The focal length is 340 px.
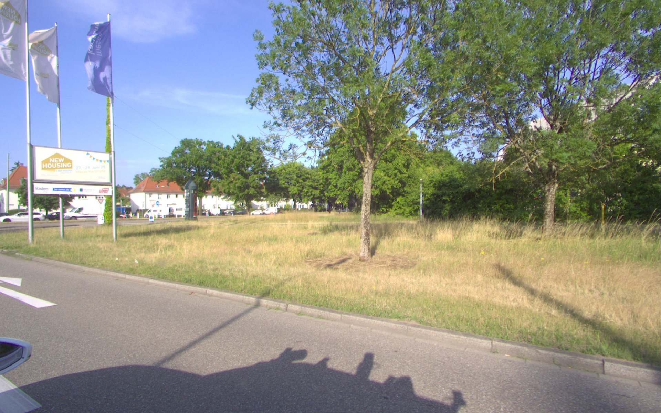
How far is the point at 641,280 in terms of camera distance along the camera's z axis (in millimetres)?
6646

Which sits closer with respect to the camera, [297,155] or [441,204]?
[297,155]

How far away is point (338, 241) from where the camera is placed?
14.8 m

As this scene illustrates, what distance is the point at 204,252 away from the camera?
12230 mm

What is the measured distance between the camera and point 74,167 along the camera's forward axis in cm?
1622

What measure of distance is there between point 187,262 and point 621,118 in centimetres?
1502

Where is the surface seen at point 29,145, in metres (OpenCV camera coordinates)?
(-13.35, -2.87, 14.96)

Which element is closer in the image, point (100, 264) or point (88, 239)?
point (100, 264)

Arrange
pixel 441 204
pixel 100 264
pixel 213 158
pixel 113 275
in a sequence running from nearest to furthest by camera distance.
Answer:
pixel 113 275, pixel 100 264, pixel 441 204, pixel 213 158

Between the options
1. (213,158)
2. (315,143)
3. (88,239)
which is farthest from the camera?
(213,158)

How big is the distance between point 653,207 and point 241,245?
2521 cm

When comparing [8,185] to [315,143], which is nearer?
[315,143]

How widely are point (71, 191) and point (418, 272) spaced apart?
1660 centimetres

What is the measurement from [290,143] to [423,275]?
7.44m

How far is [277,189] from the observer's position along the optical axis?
55.5m

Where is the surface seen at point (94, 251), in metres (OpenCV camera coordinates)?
(-8.60, 1.34, 12.28)

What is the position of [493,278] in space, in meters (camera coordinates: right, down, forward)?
(3.82, 1.48, 7.96)

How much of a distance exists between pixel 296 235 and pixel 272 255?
6370 mm

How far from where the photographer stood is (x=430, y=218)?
29.5m

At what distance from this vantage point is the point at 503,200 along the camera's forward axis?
26.7 meters

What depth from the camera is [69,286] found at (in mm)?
7103

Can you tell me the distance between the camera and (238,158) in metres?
46.5

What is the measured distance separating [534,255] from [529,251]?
21 centimetres
